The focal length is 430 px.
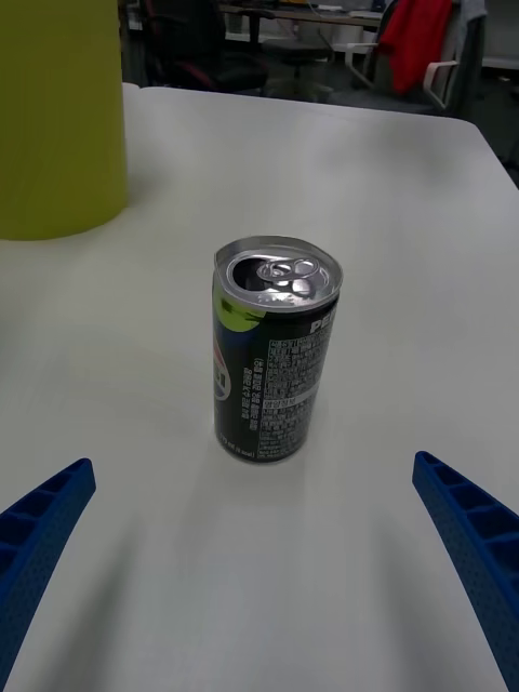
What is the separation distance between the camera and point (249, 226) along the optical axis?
1.361 feet

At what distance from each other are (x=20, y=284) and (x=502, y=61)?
494.5 centimetres

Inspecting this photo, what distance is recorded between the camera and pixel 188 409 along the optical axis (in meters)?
0.25

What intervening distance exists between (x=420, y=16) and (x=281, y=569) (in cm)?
296.9

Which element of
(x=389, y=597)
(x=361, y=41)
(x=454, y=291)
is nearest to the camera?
(x=389, y=597)

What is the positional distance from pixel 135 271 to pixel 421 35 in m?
2.76

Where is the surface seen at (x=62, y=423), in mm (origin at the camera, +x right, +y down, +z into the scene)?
(-110, 42, 237)

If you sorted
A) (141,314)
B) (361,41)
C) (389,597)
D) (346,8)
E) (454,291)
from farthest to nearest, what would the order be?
(361,41), (346,8), (454,291), (141,314), (389,597)

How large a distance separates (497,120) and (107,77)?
402.5 cm

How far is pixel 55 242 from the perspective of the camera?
37.4cm

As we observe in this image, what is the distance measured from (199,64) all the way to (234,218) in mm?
2496

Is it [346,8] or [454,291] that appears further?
[346,8]

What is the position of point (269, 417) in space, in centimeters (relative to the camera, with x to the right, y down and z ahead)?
(0.5, 3.2, 19.4)

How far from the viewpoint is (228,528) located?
20.0 centimetres

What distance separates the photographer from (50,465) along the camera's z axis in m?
0.22

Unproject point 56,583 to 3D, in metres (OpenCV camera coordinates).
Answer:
(-0.085, 0.100, 0.179)

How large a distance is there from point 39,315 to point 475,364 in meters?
0.31

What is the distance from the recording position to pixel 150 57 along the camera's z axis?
2.38m

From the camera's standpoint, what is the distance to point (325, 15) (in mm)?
2773

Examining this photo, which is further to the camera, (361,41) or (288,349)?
(361,41)

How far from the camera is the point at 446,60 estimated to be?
2337 millimetres

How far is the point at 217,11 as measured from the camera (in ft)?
7.59
